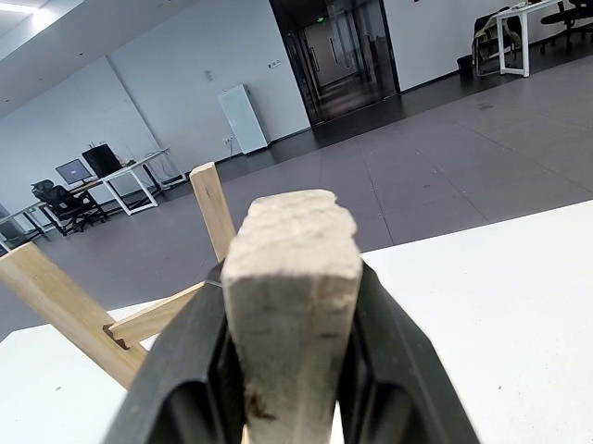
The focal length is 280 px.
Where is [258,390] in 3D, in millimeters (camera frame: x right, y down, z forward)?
(-9, 37, 67)

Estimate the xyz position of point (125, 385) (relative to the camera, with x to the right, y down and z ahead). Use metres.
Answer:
(-0.133, 0.116, 0.221)

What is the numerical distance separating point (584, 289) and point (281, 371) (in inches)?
13.74

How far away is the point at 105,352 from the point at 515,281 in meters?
0.397

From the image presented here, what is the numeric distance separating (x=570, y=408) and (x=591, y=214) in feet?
0.889

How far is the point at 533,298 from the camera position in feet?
0.924

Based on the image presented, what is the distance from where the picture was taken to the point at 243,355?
0.064m

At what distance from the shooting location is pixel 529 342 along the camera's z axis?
24.8 cm

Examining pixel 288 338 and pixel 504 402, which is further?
pixel 504 402

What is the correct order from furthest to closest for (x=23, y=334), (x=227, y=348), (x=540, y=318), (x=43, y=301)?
(x=23, y=334), (x=540, y=318), (x=43, y=301), (x=227, y=348)

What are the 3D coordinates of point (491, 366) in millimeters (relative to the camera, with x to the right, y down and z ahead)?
(170, 112, 243)

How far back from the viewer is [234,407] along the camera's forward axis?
64 mm

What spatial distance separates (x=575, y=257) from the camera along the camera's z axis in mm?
302

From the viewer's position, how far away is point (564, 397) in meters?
0.205

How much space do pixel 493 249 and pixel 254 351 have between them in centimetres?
39.4

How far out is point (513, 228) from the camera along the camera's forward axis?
1.232 ft

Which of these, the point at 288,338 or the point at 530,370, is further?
the point at 530,370

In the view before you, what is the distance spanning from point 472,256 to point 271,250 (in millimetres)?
377

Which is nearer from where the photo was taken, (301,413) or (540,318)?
(301,413)

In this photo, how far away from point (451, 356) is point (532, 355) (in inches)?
2.45

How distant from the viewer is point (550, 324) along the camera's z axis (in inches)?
9.99

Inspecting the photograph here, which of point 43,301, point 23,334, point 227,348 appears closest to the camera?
point 227,348

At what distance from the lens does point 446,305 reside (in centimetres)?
31.1
